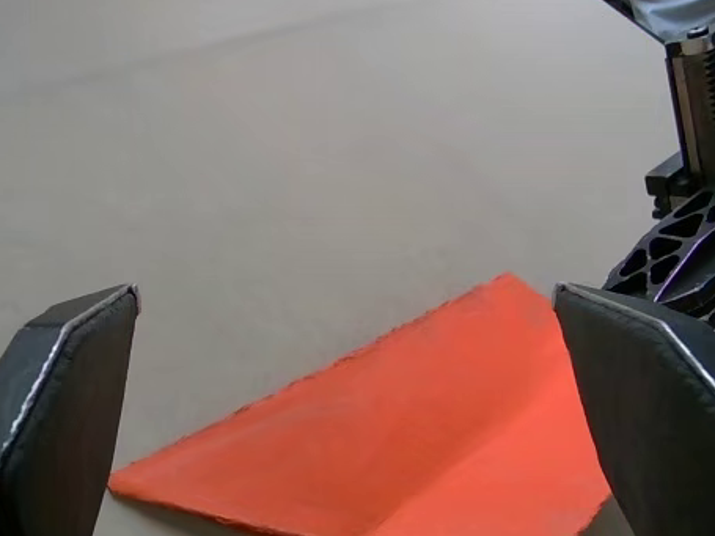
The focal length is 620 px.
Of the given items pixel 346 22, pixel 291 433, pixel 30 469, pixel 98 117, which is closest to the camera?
pixel 30 469

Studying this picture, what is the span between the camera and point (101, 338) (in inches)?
3.19

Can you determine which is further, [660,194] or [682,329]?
[660,194]

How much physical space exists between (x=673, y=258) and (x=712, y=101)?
5.3 cm

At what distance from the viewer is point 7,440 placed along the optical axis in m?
0.06

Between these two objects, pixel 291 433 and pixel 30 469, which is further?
pixel 291 433

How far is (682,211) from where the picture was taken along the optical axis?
0.20 metres

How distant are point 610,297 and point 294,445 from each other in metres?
0.09

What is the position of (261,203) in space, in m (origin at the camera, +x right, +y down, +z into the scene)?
(-0.035, -0.023, 0.223)

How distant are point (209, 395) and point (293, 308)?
0.04 m

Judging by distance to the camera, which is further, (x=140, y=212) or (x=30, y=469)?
(x=140, y=212)

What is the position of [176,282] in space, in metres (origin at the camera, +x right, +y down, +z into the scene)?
(-0.055, 0.004, 0.186)

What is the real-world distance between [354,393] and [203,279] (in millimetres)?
58

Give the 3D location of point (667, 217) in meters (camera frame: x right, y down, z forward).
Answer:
(0.097, -0.016, 0.203)

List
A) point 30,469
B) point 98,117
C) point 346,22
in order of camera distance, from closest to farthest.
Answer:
1. point 30,469
2. point 98,117
3. point 346,22

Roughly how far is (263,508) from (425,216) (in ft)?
0.46

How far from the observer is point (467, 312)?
22.0cm

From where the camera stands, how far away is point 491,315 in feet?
0.72

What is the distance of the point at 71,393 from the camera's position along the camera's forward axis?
69 millimetres

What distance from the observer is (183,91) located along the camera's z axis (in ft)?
0.81

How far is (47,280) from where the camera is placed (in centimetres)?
16.6

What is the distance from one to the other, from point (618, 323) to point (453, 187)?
19.1cm

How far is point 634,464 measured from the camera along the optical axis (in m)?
0.08
